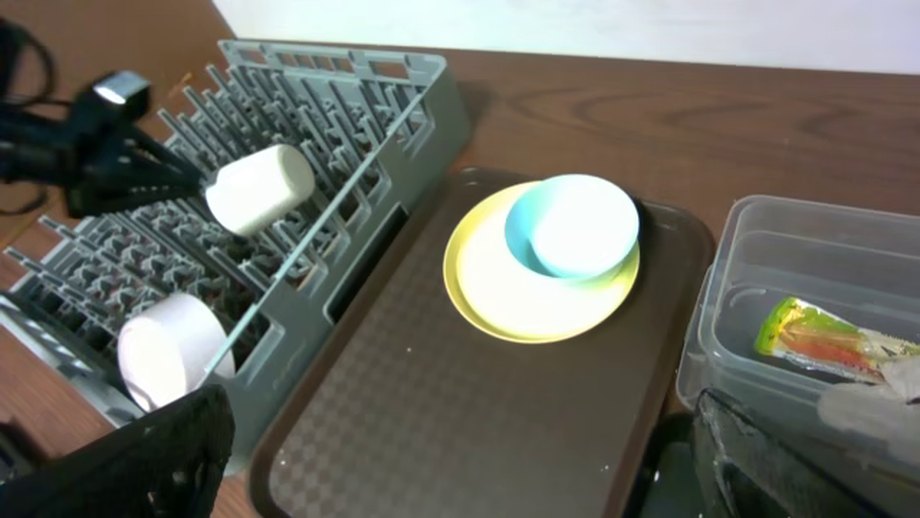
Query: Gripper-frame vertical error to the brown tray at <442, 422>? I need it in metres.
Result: The TCP, moving up or down in gripper coordinates to center on the brown tray at <442, 422>, needs to go 0.222 m down.
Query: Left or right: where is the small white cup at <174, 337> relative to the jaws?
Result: My answer: left.
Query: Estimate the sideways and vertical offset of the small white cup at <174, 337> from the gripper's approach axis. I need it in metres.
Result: It's 0.243 m to the left and 0.156 m down.
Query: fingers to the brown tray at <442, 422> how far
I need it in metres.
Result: Around 0.321 m, I'd say.
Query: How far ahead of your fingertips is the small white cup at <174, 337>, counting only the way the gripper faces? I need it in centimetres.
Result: I'd say 25.8 cm.
